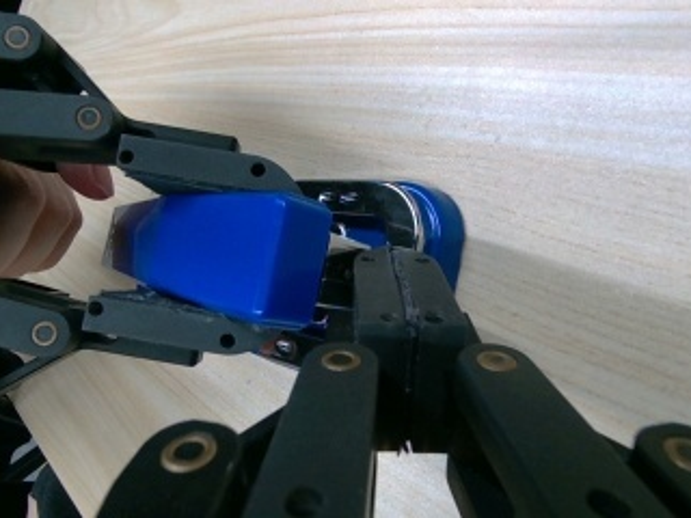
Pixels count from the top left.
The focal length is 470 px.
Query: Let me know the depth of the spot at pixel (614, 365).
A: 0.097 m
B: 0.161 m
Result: A: 0.097 m
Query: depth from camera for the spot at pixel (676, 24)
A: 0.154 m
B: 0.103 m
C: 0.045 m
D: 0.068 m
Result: B: 0.103 m
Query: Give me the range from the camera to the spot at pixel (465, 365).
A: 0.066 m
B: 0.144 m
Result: A: 0.066 m
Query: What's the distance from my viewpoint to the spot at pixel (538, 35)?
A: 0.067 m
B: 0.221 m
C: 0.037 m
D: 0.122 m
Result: D: 0.122 m
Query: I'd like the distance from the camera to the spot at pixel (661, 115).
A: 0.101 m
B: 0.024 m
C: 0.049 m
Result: A: 0.101 m
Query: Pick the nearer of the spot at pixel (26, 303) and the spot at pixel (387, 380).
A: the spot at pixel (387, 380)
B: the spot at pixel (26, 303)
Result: A: the spot at pixel (387, 380)
